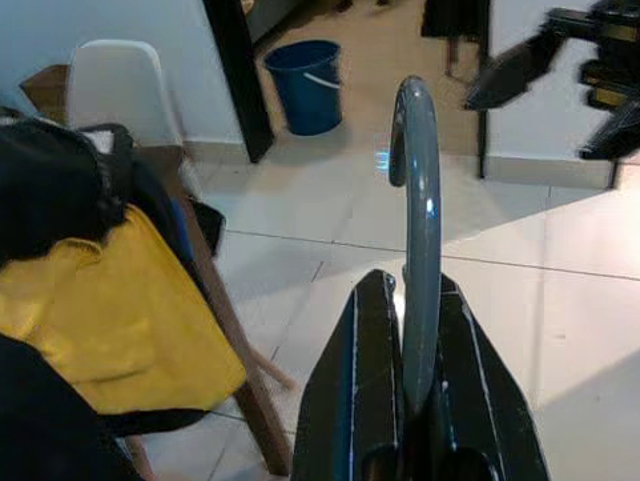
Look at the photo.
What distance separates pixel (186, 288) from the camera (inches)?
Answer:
It's roughly 19.5 inches from the lens.
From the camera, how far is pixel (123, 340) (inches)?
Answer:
I'd estimate 17.5 inches.
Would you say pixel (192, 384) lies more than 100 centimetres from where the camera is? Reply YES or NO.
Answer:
NO.
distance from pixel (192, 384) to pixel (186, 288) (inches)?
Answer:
3.4 inches or so.
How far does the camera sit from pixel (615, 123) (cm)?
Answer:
Roughly 20.4 centimetres from the viewpoint.
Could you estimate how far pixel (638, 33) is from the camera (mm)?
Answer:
Somewhere near 217 millimetres.
